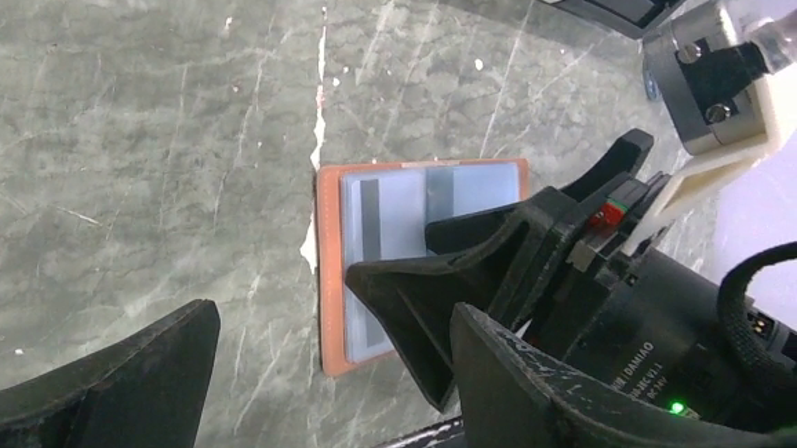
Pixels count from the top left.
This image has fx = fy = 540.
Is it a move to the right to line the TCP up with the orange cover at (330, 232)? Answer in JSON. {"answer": false}
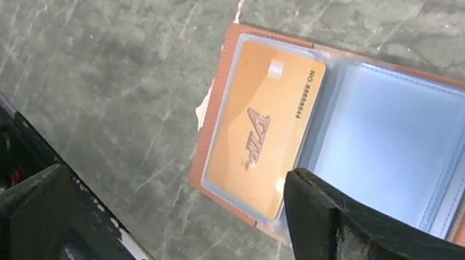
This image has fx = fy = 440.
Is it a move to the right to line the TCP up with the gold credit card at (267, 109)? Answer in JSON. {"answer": true}
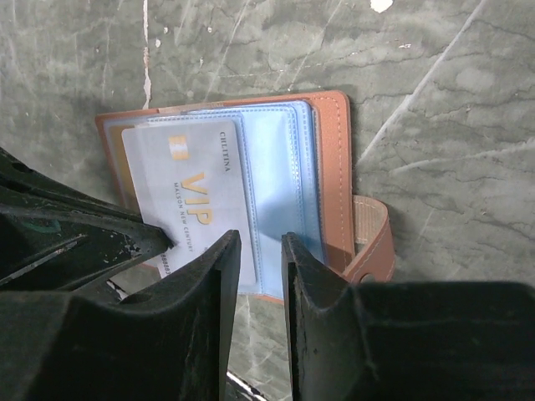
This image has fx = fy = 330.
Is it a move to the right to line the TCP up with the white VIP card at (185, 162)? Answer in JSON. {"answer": false}
